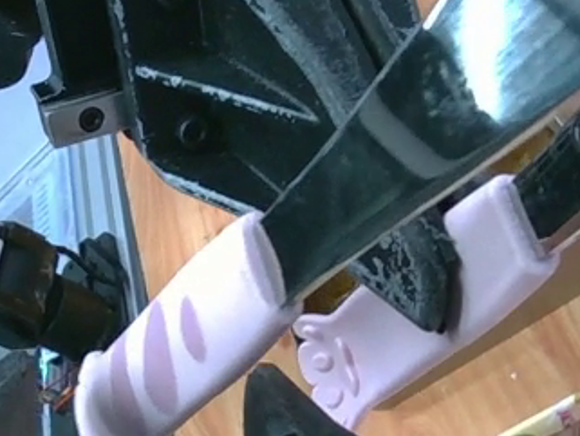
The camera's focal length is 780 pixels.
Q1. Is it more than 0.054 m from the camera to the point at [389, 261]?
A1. yes

